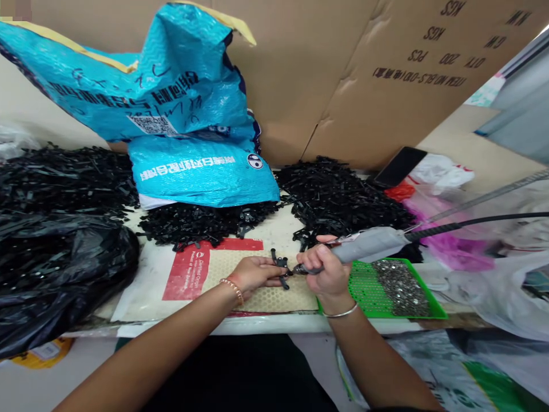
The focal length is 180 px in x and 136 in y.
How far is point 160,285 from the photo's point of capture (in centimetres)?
33.7

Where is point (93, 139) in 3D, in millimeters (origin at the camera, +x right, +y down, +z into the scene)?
(-578, -282, 488)

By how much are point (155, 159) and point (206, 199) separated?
17.0 centimetres

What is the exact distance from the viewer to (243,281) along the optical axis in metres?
0.295

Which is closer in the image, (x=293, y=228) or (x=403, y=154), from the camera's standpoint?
(x=293, y=228)

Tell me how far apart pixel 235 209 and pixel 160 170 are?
0.683ft

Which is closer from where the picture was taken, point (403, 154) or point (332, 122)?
point (332, 122)

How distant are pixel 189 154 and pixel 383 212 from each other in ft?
1.657

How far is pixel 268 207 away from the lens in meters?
0.481

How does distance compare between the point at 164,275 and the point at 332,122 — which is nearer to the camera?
the point at 164,275

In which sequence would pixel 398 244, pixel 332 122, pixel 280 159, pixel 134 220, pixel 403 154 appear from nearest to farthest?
pixel 398 244 → pixel 134 220 → pixel 332 122 → pixel 280 159 → pixel 403 154

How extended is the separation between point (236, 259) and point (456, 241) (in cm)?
53.1

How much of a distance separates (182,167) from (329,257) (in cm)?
36.6

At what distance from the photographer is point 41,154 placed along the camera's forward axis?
0.364m

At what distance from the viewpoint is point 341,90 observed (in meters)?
0.455

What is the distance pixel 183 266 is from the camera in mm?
374

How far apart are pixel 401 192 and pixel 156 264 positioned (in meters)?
0.770

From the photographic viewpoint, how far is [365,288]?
0.432 metres

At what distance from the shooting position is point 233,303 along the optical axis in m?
0.279

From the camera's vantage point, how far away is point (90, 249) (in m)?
0.247

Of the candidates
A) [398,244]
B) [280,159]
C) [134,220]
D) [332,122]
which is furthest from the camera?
[280,159]

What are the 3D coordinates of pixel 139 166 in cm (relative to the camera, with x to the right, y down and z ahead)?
(-32.0, -12.3, 37.9)

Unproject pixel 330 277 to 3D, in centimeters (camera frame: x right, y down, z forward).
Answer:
(7.9, 14.0, 28.1)
